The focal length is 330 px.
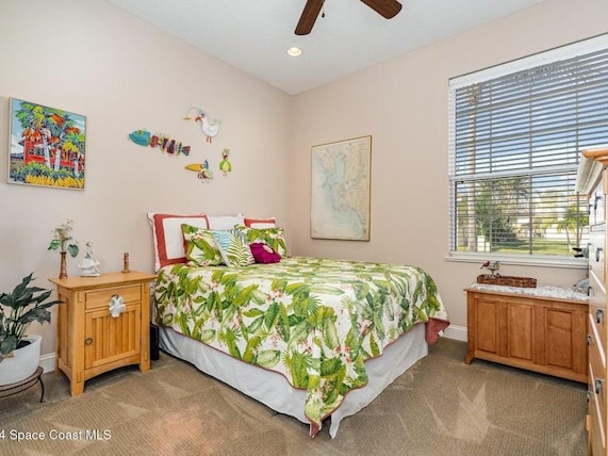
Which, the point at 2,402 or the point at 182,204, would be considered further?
the point at 182,204

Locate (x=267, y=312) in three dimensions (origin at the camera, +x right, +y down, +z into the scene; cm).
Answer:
(-21, 50, 194)

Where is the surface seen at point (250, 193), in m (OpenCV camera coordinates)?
(-0.66, -0.43, 4.04)

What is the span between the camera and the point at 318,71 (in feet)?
12.8

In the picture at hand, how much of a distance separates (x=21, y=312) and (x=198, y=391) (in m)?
1.37

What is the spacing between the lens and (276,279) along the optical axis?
2089mm

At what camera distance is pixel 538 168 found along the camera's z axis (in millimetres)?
2816

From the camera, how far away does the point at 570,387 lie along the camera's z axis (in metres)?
2.19

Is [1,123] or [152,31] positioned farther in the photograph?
[152,31]

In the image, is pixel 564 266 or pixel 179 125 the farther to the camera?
pixel 179 125

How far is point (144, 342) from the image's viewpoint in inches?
95.9

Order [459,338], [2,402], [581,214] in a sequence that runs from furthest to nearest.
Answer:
1. [459,338]
2. [581,214]
3. [2,402]

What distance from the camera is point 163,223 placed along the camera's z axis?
3.02m

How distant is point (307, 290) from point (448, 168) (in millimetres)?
2186

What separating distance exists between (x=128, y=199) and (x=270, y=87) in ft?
7.79

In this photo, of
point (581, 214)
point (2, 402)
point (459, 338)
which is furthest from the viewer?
point (459, 338)

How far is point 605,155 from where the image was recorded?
0.85 meters

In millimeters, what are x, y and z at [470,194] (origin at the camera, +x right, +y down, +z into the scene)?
(1619, -327, 3180)

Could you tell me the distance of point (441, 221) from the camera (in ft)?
10.7

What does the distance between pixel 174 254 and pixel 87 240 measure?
674mm

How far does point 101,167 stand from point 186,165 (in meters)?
0.80

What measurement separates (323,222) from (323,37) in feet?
6.68

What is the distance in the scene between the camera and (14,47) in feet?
7.49
